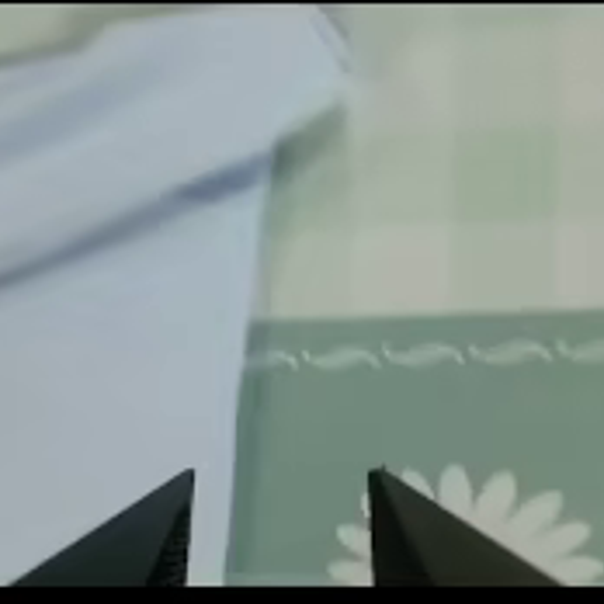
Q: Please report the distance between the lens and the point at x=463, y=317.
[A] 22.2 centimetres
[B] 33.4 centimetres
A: [B]
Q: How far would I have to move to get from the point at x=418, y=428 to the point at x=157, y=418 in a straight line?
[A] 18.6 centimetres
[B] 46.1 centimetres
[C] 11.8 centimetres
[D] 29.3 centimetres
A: [C]
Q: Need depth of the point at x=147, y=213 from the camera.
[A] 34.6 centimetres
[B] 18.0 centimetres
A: [A]
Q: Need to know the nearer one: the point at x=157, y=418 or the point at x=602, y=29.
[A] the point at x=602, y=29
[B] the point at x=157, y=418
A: [A]
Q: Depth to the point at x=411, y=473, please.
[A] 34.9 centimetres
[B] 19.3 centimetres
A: [A]
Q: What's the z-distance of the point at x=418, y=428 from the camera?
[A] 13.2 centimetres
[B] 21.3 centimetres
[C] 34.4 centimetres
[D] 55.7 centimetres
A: [C]
